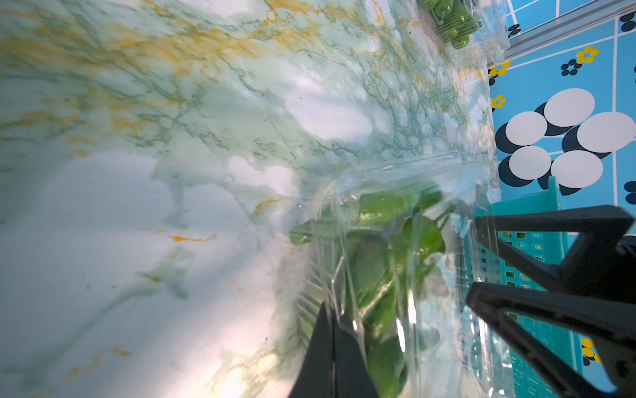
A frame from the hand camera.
<question>how far r the fingers from the teal basket near x=544, y=199
[cm]</question>
<answer>27.5 cm.</answer>
